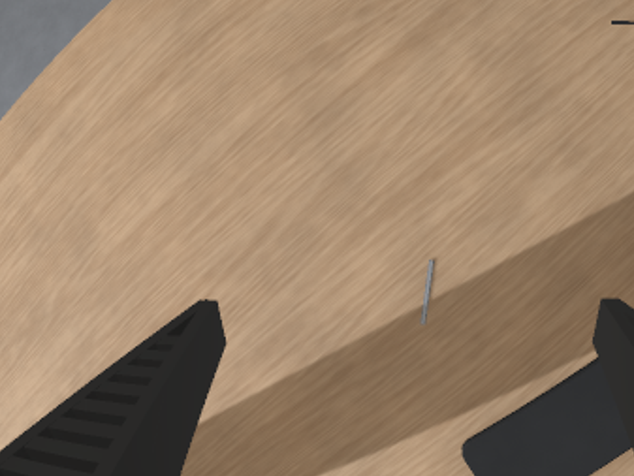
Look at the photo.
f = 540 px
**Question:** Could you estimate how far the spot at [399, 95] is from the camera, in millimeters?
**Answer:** 373 mm

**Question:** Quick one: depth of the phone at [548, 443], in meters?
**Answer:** 0.325 m

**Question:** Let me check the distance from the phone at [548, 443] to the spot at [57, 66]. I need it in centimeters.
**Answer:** 50.9 cm

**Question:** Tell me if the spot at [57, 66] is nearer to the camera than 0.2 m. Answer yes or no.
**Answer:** No

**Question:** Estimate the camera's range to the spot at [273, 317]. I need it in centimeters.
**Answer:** 38.4 cm

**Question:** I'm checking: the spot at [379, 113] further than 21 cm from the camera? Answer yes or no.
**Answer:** Yes

